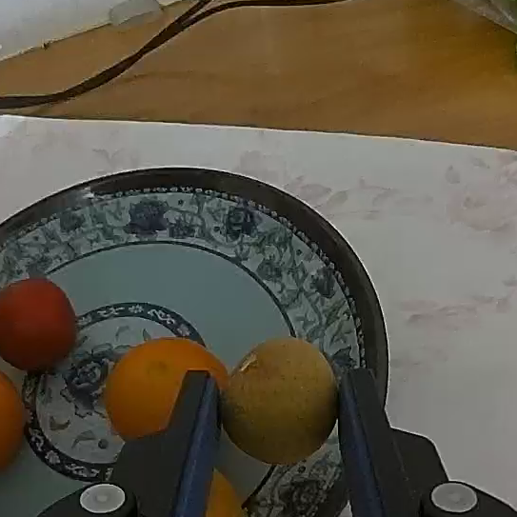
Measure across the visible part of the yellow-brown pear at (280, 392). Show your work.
True size ≈ 2.7 cm
Edge pixels: (280, 337), (280, 465)
Size in the image = 465 - 337 = 128 px
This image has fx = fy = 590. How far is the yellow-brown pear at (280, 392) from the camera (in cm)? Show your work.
Distance from the camera = focal length * true size / size in the image = 590 * 2.7 / 128 = 12.4 cm
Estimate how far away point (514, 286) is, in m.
0.190
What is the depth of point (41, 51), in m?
0.399
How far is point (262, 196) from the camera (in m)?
0.215
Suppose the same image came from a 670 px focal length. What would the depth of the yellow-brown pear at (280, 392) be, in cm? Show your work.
Distance from the camera = focal length * true size / size in the image = 670 * 2.7 / 128 = 14.1 cm
